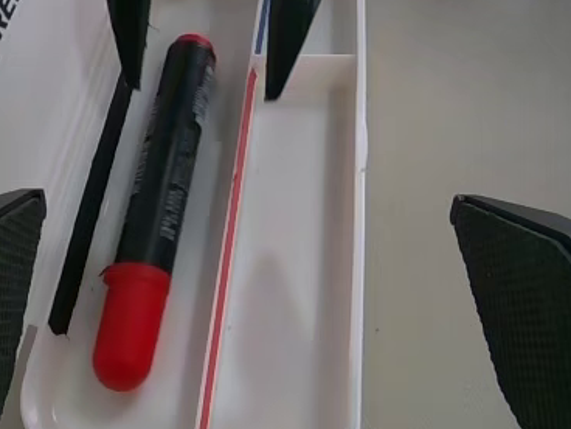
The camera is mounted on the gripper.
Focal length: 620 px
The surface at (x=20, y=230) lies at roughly 88 mm from the camera.
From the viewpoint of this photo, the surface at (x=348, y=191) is 204 mm away.
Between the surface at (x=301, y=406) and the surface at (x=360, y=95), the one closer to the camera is the surface at (x=301, y=406).
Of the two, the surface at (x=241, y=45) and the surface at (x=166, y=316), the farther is the surface at (x=241, y=45).
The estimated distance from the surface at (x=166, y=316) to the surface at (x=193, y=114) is 68 mm.
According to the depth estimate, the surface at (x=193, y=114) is 205 mm from the camera.
